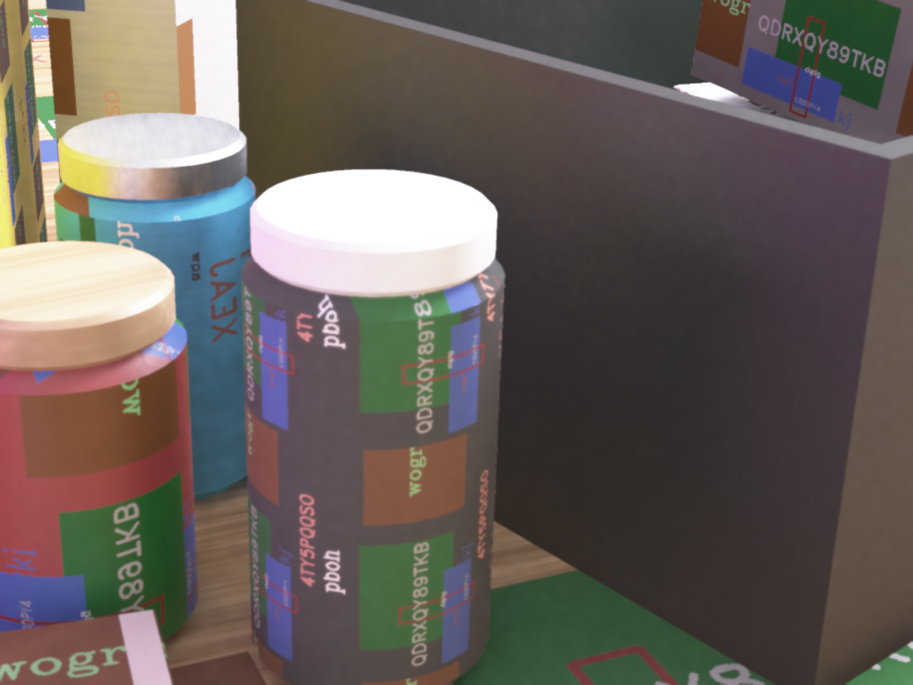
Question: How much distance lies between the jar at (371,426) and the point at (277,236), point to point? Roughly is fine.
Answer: about 6 centimetres

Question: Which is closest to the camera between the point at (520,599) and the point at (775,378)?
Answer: the point at (775,378)

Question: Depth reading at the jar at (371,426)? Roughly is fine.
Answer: about 41 centimetres

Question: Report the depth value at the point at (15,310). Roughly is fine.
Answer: about 42 centimetres

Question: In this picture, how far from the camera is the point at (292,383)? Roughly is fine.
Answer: about 41 centimetres

